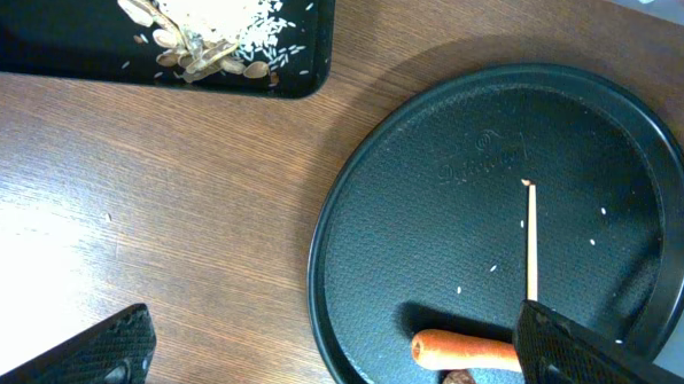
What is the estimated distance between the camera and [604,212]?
34.9 centimetres

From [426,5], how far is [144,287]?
0.326 metres

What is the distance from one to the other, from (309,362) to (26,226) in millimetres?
259

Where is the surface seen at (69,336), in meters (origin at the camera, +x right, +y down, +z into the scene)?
(-0.230, 0.122, 0.308)

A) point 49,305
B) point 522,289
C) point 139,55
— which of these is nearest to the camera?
point 139,55

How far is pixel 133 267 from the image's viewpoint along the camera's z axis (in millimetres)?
304

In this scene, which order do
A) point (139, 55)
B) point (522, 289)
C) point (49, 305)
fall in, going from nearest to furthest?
1. point (139, 55)
2. point (49, 305)
3. point (522, 289)

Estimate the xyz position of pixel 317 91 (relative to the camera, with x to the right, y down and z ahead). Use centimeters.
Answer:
(-1.9, -7.6, 28.0)

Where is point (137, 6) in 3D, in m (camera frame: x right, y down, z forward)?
(-0.146, -0.133, 0.262)

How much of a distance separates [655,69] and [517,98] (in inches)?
5.22

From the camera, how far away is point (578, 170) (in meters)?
0.337

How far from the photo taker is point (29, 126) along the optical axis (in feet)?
0.900

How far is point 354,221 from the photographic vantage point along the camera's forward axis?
31.9cm

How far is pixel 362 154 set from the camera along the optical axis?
0.976ft

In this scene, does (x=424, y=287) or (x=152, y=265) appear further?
(x=424, y=287)

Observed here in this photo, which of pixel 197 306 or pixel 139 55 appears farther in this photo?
pixel 197 306

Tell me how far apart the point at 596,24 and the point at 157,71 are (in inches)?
14.16

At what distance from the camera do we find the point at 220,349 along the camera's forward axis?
327mm

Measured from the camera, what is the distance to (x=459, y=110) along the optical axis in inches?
12.31

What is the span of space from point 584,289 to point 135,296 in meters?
0.412

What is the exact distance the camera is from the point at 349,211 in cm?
31.7

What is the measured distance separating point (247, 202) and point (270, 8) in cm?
15.1
